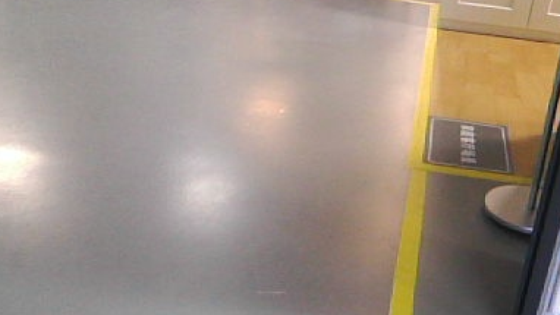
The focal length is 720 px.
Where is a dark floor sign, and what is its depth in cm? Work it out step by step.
Location: (459, 144)
Edges: (429, 139), (507, 149)
Size in the image = √((507 − 429)² + (149 − 139)²) = 79 px
Actual size ≈ 27.6 cm
Depth = focal length × actual size ÷ size in the image = 720 × 27.6 ÷ 79 = 251.5 cm
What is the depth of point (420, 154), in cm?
243.1
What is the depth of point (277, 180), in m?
2.17
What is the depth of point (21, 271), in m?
1.65
